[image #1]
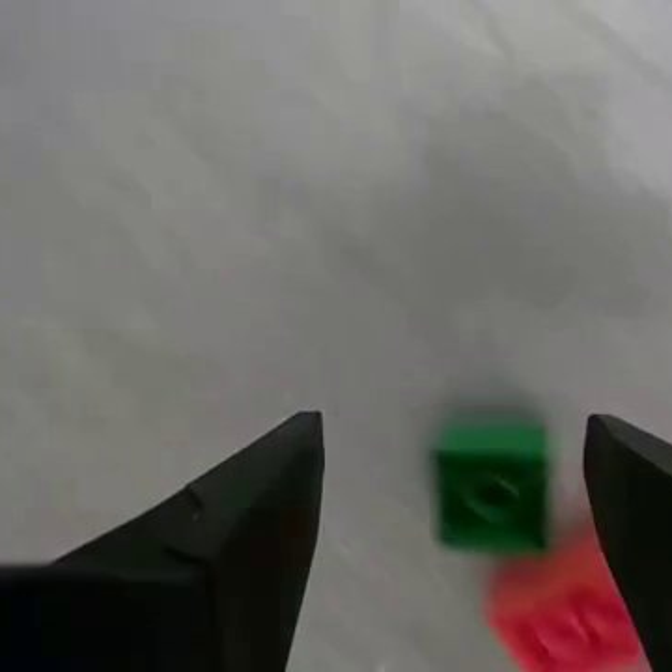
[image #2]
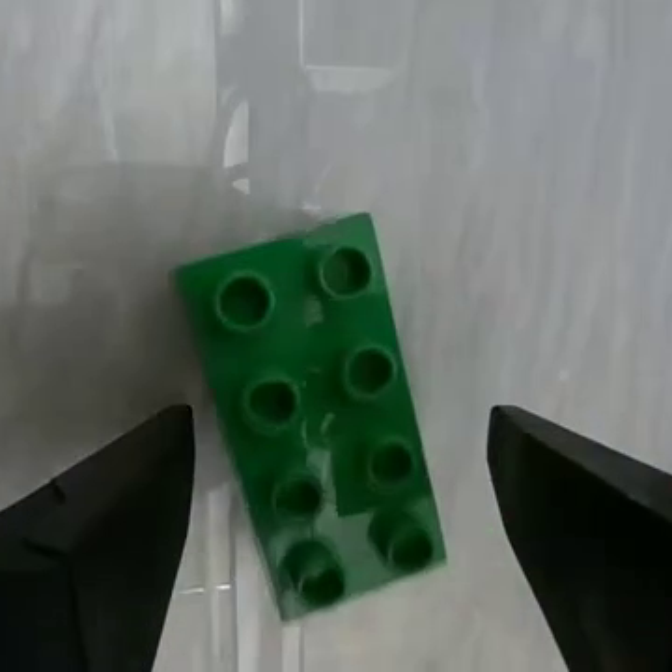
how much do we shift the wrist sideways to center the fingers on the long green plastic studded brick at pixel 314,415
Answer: Left: 4 mm.
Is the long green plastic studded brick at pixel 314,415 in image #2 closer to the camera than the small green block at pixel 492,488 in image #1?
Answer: Yep.
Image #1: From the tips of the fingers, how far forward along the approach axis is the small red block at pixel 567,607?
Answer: Roughly 41 mm.
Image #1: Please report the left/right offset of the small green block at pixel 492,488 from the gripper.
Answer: Right: 15 mm.
